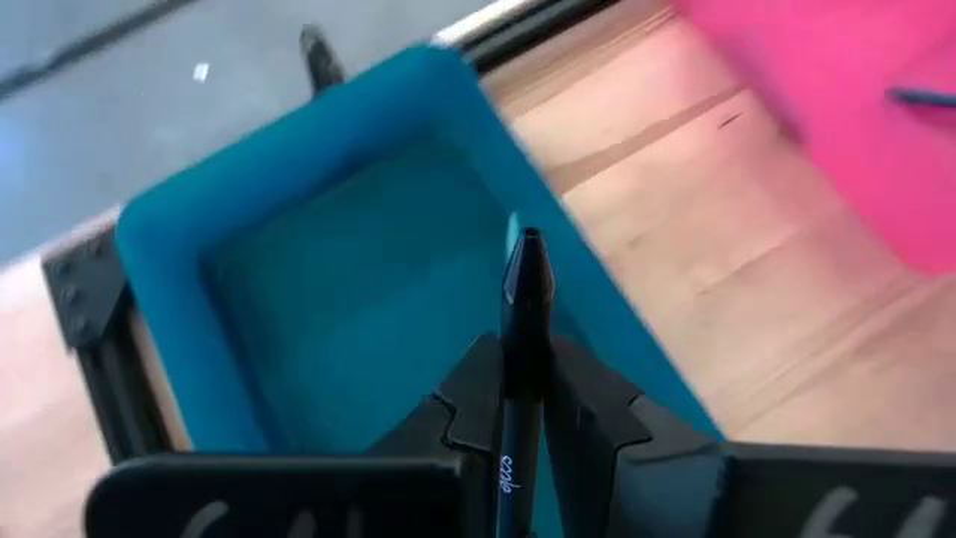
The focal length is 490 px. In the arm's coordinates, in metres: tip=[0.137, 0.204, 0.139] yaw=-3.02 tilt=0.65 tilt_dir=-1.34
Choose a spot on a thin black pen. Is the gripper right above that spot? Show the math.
Thin black pen: at (519, 359)
Spot straight below the gripper: (525, 357)
Error right in the picture ≈ -0.001 m
Error up in the picture ≈ -0.002 m
Picture right, in the arm's axes = (cos(yaw), sin(yaw)) = (cos(-3.02), sin(-3.02)) = (-0.993, -0.121)
Picture up, in the arm's axes = (-sin(yaw), cos(yaw)) = (0.121, -0.993)
Move = error right * picture right + error up * picture up = -0.001 * (-0.993, -0.121) + (-0.002) * (0.121, -0.993) = (0.001, 0.002) m
Target = tip + move = (0.137, 0.204) + (0.001, 0.002) = (0.138, 0.206) m
Distance to move = sqrt(0.001^2 + 0.002^2) = 0.002 m
Lined up (within 0.02 m)? 0.002 < 0.02, so yes
